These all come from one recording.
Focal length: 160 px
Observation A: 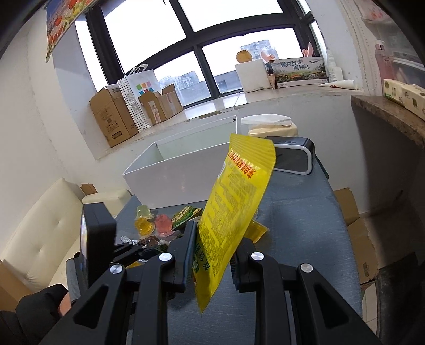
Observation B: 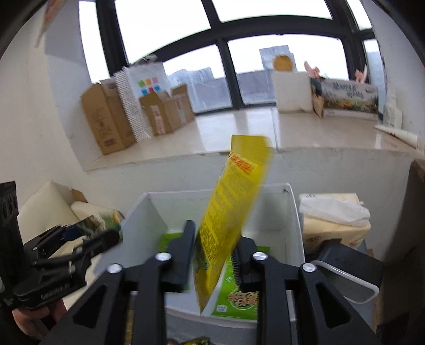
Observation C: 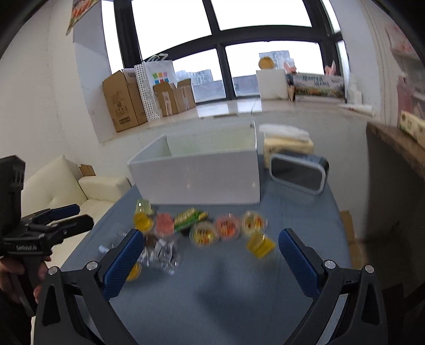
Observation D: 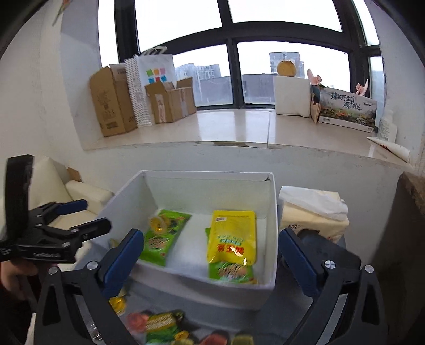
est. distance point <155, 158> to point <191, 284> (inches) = 17.5
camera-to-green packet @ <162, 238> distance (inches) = 12.2
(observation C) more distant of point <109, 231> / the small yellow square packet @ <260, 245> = point <109, 231>
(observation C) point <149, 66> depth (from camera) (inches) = 29.7
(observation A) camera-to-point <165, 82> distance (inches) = 40.3
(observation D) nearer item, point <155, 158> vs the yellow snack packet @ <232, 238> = yellow snack packet @ <232, 238>
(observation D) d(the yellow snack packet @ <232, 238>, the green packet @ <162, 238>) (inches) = 5.6
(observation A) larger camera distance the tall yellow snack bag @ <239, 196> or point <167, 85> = point <167, 85>
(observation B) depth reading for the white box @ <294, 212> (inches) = 7.7
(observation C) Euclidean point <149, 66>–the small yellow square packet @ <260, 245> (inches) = 41.7
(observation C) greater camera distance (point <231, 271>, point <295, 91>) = point <295, 91>
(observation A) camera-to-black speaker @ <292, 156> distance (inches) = 12.1
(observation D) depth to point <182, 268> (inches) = 10.4
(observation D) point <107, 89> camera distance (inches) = 23.7
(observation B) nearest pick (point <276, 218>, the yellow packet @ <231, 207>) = yellow packet @ <231, 207>
